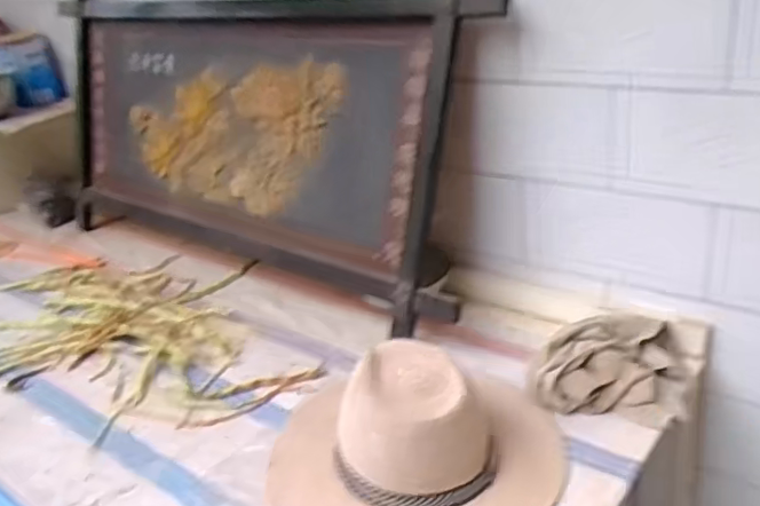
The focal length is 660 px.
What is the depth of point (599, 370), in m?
0.84
